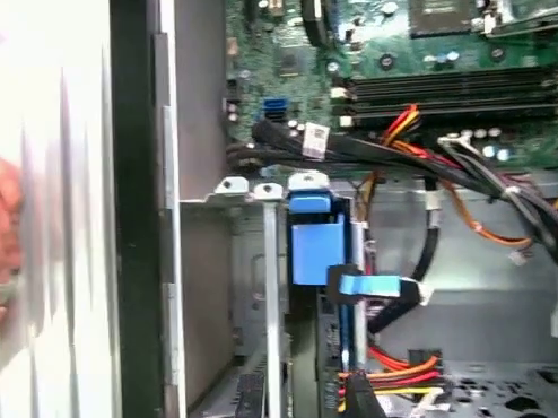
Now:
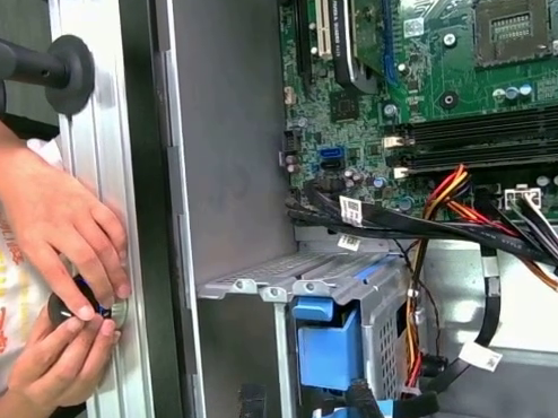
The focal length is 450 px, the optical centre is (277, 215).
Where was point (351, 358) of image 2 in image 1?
[343, 252]
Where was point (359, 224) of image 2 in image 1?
[321, 155]
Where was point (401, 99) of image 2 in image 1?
[344, 59]
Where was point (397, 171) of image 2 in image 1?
[343, 119]
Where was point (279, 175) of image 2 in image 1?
[219, 125]
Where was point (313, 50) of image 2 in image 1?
[262, 3]
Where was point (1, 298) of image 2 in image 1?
out of view
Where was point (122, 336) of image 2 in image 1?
[6, 316]
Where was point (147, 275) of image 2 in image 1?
[121, 171]
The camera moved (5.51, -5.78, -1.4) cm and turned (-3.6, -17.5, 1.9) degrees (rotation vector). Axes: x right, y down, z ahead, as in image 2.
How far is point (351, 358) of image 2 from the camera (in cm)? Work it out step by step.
Same point in image 1: (343, 252)
Lens distortion: small
Without the rotation = (343, 252) rotated by (3.6, 17.5, -1.9) degrees = (495, 221)
Parallax in x = 495 − 351 = 144 px
Pixels from centre = 495 − 277 = 218 px
Depth = (focal length × move right − pixels from centre × move ahead) / parallax = (450 × 5.51 − 218 × (-1.4)) / 144 = (2479.5 − (-305.2)) / 144 = 2784.7 / 144 = 19.3 cm
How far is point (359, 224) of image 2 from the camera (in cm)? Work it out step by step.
Same point in image 1: (321, 155)
Lens distortion: small
Without the rotation = (321, 155) rotated by (3.6, 17.5, -1.9) degrees = (467, 116)
Parallax in x = 467 − 359 = 108 px
Pixels from centre = 467 − 277 = 190 px
Depth = (focal length × move right − pixels from centre × move ahead) / parallax = (450 × 5.51 − 190 × (-1.4)) / 108 = (2479.5 − (-266)) / 108 = 2745.5 / 108 = 25.4 cm
